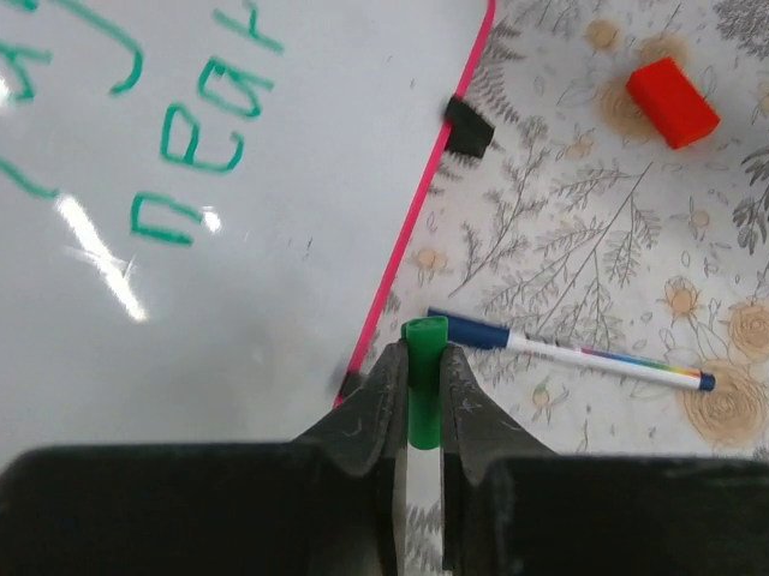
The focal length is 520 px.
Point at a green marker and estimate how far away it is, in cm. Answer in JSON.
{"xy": [423, 330], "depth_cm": 14.0}
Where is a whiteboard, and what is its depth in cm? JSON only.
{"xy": [179, 147], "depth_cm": 18.8}
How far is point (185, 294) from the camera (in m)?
0.191
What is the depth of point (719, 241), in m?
0.274
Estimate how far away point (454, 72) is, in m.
0.277
